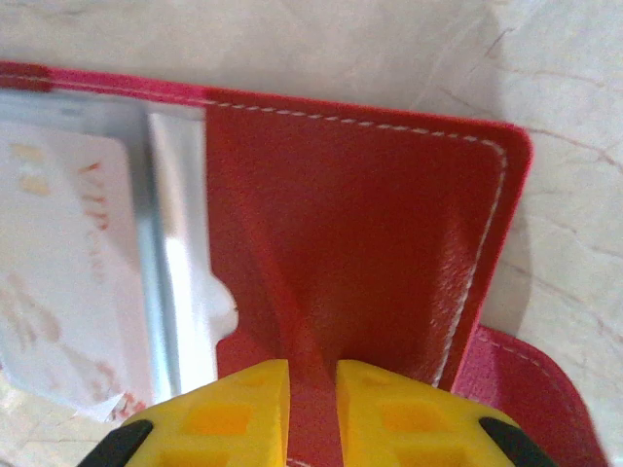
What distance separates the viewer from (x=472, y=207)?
69 mm

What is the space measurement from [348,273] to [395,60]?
0.042m

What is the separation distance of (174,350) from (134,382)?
0.059ft

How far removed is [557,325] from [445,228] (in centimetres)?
3.1

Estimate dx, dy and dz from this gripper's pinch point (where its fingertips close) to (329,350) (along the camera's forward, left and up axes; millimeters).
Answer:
(-2, -4, 8)

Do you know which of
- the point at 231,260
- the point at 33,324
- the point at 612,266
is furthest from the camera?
the point at 33,324

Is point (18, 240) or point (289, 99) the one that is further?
point (18, 240)

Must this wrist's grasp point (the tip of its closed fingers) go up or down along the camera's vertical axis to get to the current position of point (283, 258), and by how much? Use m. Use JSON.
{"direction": "up", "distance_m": 0.030}

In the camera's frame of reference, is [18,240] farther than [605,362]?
Yes

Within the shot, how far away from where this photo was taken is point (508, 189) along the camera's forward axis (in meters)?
0.068

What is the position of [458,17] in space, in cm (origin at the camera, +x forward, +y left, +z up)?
(6.1, -2.4, 3.5)

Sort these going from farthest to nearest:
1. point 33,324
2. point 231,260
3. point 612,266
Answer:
point 33,324 → point 231,260 → point 612,266

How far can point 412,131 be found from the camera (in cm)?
6.8

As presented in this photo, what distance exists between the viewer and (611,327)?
72 mm

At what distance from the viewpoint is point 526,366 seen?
80 mm

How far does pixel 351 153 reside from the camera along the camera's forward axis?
7.2 centimetres

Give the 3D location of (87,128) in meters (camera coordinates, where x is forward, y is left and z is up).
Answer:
(0.082, 0.048, 0.023)

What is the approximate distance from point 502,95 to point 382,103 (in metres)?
0.020

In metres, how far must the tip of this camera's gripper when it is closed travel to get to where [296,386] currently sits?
0.009

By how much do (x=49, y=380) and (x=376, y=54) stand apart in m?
0.135

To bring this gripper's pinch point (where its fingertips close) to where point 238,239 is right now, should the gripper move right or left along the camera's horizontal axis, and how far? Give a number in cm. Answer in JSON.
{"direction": "left", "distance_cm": 1.7}

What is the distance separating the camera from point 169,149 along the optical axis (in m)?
0.081

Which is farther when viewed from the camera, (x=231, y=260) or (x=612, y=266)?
(x=231, y=260)

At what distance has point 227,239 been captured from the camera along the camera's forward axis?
8.7cm

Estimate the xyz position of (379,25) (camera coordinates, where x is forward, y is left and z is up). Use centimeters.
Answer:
(6.5, -1.2, 3.6)

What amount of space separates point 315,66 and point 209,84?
0.023 meters

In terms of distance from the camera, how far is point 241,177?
80mm
